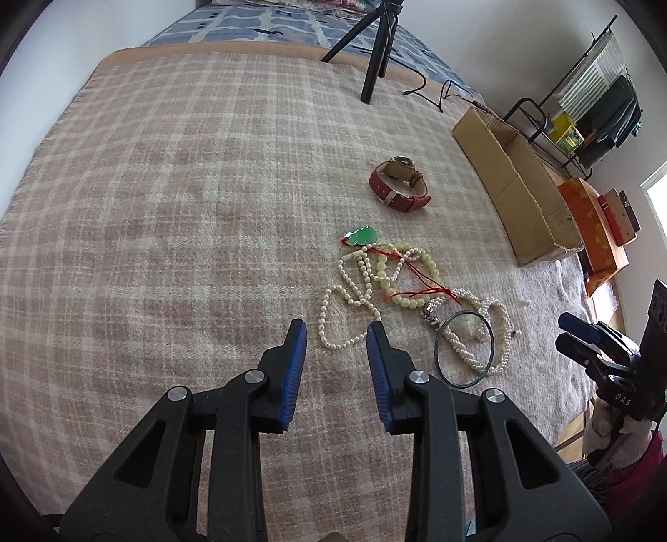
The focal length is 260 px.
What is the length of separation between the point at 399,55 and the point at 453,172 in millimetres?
576

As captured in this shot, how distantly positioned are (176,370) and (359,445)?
0.13 meters

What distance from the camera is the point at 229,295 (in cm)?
16.3

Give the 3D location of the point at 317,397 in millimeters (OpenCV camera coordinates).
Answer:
(-11, 89, 155)

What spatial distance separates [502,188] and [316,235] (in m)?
0.27

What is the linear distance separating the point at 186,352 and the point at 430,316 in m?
0.19

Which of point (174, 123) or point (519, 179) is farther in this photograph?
point (519, 179)

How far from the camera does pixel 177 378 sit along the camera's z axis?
0.13m

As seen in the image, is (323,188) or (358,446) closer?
(358,446)

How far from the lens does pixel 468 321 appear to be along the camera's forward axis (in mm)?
216

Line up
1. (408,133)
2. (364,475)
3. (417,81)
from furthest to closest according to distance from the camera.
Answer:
(417,81)
(408,133)
(364,475)

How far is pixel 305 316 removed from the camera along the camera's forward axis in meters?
0.17

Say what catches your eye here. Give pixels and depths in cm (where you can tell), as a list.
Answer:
- red-strapped watch [398,184]
- thin dark bangle [465,348]
- metal rack [544,123]
- plaid blanket [167,209]: 17.0 cm
- orange box [596,225]
- pearl strand [334,334]

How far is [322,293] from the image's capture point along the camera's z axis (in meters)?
0.18

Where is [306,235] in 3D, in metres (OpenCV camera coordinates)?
(-0.022, -0.022, 0.200)

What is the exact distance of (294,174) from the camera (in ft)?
0.73

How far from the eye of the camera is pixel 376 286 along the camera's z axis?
0.20 meters

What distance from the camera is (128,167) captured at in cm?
16.9
